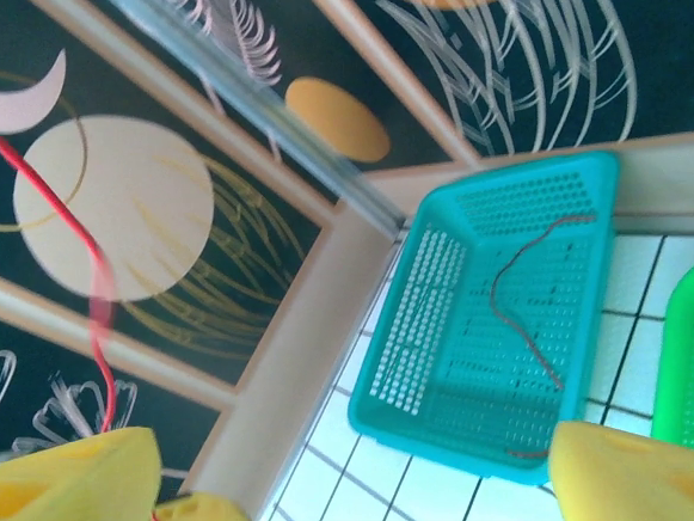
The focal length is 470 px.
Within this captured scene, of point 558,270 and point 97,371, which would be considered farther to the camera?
point 97,371

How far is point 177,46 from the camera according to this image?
0.657m

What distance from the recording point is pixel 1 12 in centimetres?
55.0

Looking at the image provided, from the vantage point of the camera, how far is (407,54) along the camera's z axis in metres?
0.517

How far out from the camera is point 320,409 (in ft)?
2.471

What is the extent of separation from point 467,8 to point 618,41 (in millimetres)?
129

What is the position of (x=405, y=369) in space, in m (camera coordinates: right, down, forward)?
(0.075, 0.141, 0.604)

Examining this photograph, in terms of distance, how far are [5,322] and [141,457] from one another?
0.620 metres

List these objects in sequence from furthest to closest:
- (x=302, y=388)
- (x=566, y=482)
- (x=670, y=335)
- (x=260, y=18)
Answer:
(x=302, y=388), (x=260, y=18), (x=670, y=335), (x=566, y=482)

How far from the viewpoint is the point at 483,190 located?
2.029ft

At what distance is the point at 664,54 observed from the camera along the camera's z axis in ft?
1.253

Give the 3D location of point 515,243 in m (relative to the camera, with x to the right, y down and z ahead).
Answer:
(0.231, -0.024, 0.649)

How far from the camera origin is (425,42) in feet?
1.605

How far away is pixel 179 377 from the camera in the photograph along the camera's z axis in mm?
704

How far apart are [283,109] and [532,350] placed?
50.2 centimetres

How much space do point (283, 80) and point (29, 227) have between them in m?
0.386

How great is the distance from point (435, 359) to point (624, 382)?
22.8cm

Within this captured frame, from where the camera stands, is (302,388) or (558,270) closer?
(558,270)

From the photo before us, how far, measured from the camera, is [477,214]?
2.166ft

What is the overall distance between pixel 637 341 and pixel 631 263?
0.309 feet

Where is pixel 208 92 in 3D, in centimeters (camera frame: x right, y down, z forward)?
(-20.5, -24.8, 70.0)

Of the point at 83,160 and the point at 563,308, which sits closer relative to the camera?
the point at 563,308

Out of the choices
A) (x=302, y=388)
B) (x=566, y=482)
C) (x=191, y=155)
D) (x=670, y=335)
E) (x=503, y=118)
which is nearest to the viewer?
(x=566, y=482)
